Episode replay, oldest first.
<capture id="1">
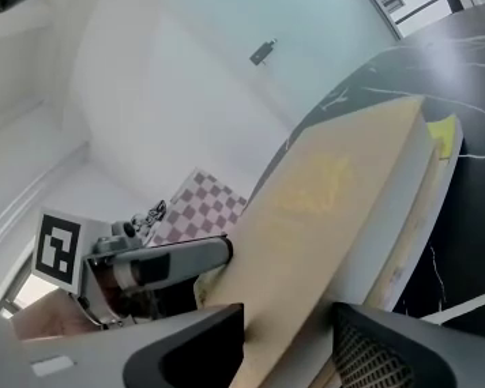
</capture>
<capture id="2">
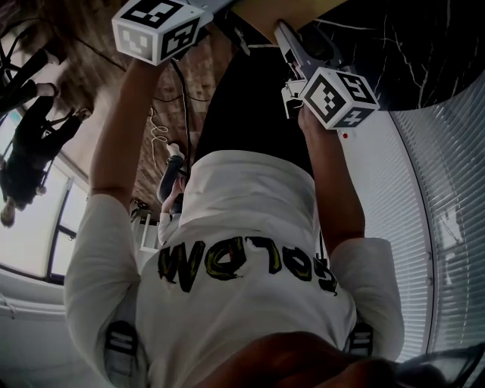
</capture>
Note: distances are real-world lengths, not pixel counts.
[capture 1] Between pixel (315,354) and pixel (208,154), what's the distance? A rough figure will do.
approx. 196 cm

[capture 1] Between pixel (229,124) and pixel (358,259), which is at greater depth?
pixel (229,124)

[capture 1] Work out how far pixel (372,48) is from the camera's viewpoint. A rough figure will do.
approx. 105 cm

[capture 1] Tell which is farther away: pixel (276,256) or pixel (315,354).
pixel (276,256)

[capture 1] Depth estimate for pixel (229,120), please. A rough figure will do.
approx. 168 cm

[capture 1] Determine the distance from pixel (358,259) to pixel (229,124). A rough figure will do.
approx. 173 cm

